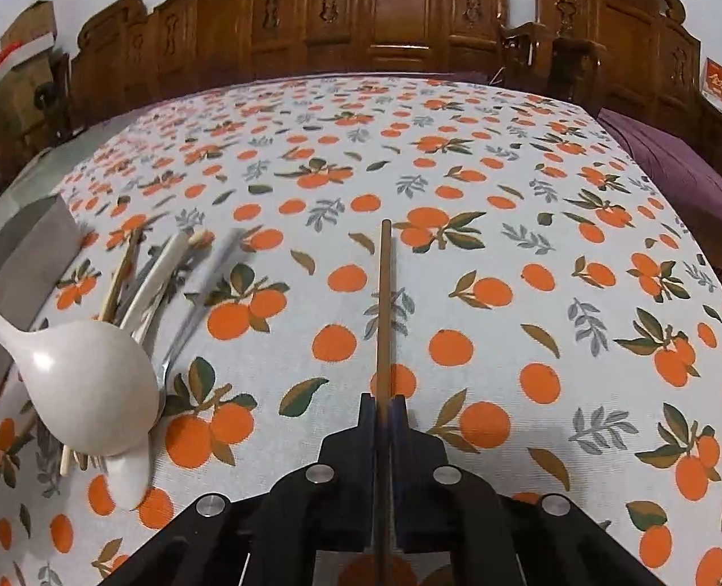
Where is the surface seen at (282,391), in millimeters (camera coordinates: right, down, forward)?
(-35, 43, 147)

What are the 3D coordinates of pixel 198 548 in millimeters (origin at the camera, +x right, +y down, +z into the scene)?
(-33, 49, 50)

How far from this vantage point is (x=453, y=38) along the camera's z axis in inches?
35.63

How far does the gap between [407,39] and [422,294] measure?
1.151m

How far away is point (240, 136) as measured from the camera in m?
0.362

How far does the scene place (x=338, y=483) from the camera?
0.244ft

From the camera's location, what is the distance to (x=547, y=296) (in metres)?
0.175

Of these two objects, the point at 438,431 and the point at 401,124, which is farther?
the point at 401,124

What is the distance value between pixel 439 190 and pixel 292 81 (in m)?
0.468

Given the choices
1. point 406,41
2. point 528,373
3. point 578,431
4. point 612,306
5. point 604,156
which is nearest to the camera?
point 578,431

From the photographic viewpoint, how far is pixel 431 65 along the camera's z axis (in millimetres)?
973

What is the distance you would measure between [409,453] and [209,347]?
12.1 centimetres

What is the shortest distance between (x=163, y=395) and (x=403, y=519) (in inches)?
5.32

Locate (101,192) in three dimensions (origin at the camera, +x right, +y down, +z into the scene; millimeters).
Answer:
(-315, -127, 325)

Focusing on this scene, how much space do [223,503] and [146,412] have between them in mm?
85

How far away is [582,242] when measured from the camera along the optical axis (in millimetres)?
206

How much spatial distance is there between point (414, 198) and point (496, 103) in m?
0.307

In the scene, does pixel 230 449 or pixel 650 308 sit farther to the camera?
pixel 650 308

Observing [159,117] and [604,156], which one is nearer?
[604,156]

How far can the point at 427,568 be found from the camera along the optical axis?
0.306ft

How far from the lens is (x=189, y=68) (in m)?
1.105

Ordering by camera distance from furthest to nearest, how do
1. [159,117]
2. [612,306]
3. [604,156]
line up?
1. [159,117]
2. [604,156]
3. [612,306]

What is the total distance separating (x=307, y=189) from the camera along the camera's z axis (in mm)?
261
